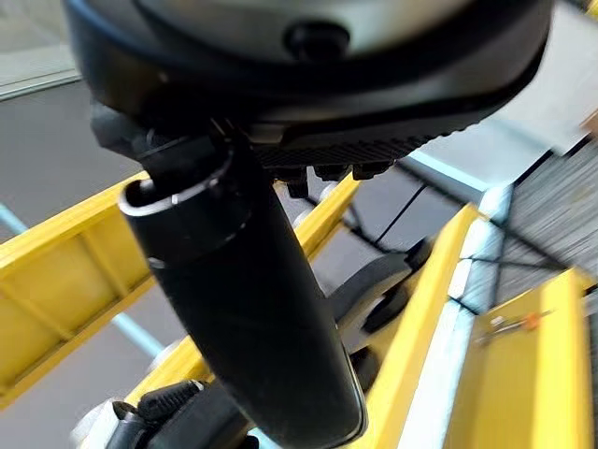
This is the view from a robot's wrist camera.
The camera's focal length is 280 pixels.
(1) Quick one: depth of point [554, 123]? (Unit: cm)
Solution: Roughly 162.0 centimetres from the viewpoint.
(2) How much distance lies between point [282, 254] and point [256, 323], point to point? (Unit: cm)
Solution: That's roughly 1.8 centimetres.
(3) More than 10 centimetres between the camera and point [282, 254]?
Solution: No.
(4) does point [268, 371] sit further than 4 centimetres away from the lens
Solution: Yes.
